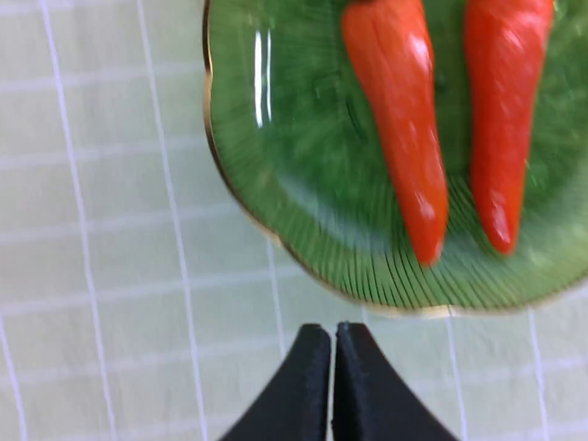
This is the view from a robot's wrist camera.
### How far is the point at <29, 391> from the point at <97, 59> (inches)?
approx 7.2 inches

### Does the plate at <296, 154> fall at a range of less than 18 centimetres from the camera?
No

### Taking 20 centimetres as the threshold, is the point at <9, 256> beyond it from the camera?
Yes

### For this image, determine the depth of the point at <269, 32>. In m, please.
About 0.278 metres.

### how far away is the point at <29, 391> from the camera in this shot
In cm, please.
I'd say 30.9 centimetres.

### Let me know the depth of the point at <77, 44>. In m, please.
It's roughly 0.295 metres from the lens.

